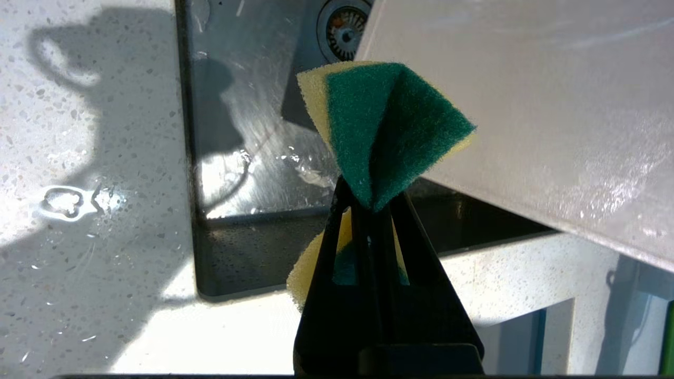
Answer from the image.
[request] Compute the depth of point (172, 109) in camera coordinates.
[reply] ~24.7 centimetres
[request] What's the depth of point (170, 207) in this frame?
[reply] ~24.6 centimetres
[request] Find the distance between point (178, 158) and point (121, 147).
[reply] ~3.7 centimetres
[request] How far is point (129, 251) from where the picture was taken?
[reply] ~23.7 centimetres
